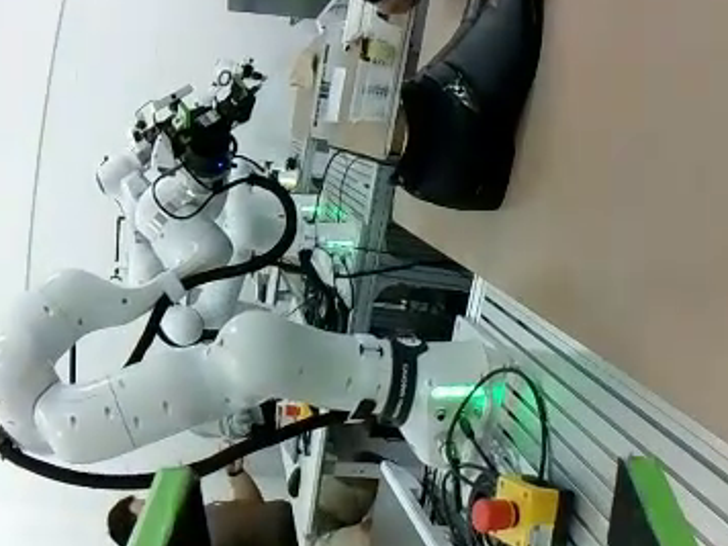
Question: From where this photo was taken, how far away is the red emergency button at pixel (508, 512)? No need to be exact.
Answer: 769mm

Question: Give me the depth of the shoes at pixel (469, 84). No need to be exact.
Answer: 711mm

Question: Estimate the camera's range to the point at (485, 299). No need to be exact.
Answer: 1101mm

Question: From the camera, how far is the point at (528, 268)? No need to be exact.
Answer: 664mm

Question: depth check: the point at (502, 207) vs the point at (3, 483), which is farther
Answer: the point at (3, 483)

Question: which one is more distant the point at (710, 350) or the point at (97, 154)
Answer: the point at (97, 154)

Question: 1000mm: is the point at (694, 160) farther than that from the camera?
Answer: nope

